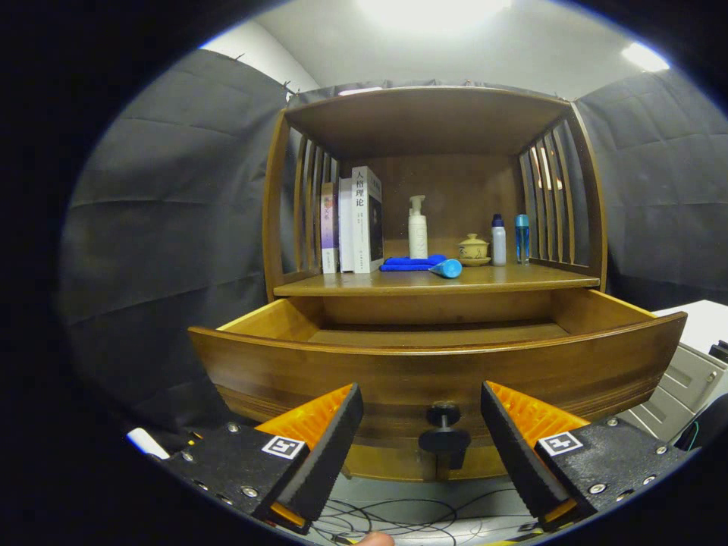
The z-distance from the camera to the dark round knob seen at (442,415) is 153 mm.
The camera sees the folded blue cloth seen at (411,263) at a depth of 531 mm.
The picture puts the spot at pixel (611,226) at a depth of 670 mm.
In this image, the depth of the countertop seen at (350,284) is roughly 397 mm.
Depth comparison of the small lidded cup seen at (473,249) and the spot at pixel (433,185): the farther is the spot at pixel (433,185).
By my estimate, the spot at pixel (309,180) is 509 mm from the camera.
